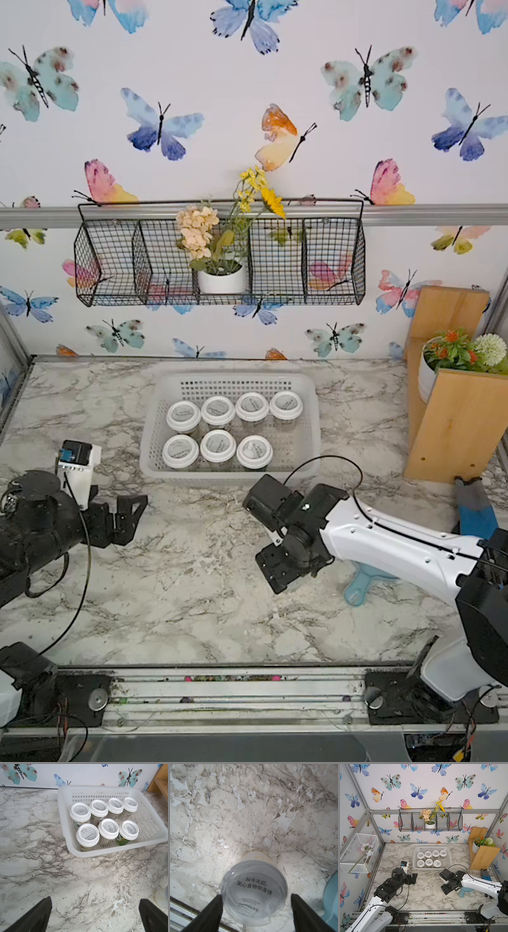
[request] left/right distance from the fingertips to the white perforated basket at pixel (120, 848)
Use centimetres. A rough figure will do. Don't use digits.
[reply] seven centimetres to the right
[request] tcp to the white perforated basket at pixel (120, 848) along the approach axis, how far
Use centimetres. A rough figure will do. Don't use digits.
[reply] sixteen centimetres
